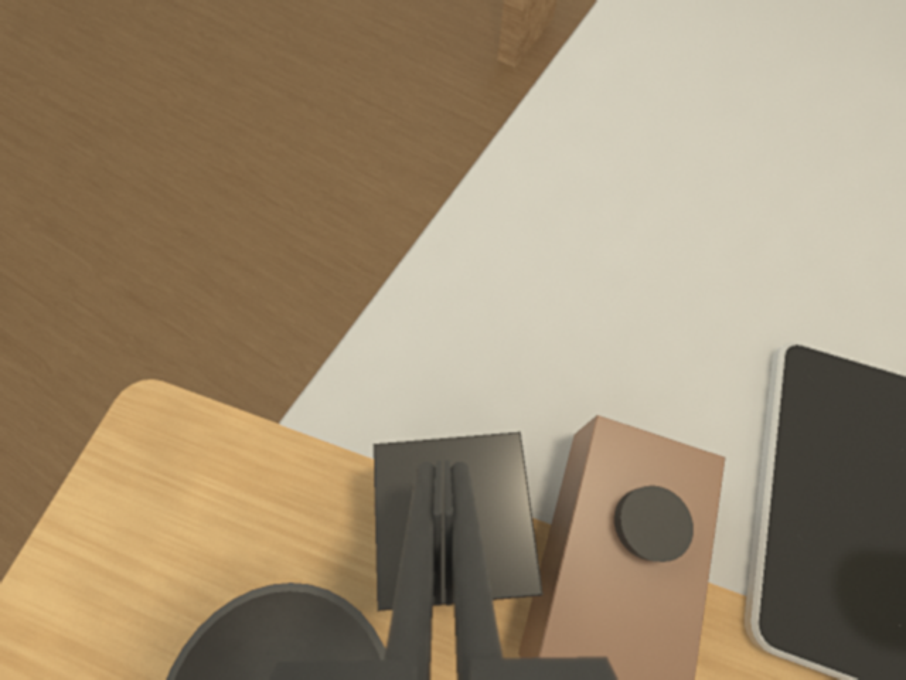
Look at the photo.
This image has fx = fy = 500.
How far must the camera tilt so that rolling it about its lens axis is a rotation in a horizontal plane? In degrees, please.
22
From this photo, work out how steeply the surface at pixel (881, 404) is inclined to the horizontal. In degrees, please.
0
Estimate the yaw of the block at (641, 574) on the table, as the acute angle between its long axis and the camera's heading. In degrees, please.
18
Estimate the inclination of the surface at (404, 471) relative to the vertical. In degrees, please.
90
